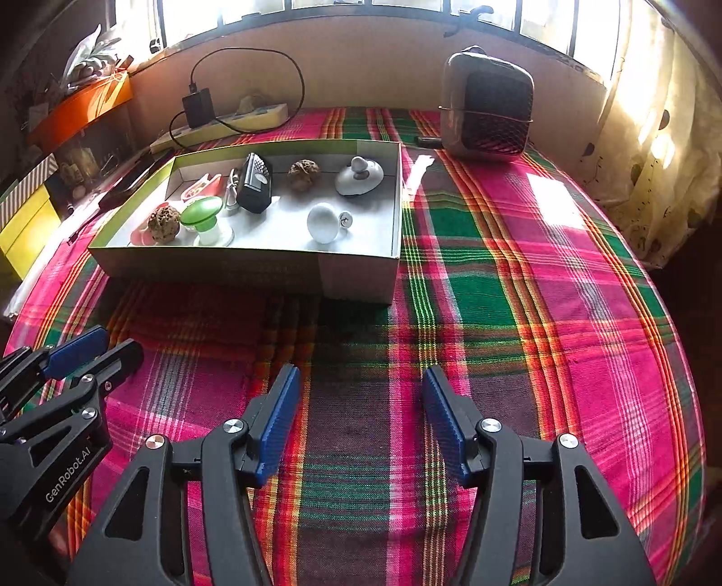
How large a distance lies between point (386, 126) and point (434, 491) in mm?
421

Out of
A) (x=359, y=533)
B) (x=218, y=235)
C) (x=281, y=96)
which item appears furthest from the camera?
(x=281, y=96)

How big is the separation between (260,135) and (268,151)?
167 millimetres

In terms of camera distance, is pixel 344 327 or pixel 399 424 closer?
pixel 399 424

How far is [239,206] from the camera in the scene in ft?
0.688

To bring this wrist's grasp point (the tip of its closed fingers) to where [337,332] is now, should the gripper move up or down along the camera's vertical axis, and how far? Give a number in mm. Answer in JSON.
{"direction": "up", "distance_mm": 21}

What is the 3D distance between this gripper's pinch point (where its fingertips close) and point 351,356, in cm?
1.2

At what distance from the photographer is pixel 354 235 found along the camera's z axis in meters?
0.185

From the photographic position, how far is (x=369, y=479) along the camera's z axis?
3.88 inches

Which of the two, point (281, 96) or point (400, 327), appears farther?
point (281, 96)

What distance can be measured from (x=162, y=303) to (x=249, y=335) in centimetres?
7.5

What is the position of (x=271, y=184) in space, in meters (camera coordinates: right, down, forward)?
(-0.074, -0.100, 0.212)

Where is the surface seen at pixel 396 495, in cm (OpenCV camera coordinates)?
(1.6, 7.9, 9.4)

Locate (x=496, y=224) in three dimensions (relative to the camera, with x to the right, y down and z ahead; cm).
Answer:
(11.2, -6.3, 20.0)

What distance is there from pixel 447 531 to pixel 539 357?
0.102 metres

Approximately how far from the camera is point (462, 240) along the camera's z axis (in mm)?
186

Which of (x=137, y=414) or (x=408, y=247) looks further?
(x=408, y=247)

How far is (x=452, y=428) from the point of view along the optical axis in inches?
3.00

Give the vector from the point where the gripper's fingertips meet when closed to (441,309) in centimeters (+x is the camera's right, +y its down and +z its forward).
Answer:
(4.4, -3.3, 1.8)

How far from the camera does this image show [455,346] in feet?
0.445

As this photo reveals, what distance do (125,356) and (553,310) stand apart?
259mm

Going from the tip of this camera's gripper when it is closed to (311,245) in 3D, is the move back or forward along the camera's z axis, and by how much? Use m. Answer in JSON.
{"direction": "forward", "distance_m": 0.050}

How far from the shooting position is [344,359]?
0.432 ft

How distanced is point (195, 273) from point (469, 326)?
0.531 ft

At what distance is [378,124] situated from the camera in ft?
1.158

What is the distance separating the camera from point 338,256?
0.413 feet

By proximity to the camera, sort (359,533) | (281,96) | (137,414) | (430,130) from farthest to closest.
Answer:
(281,96), (430,130), (137,414), (359,533)
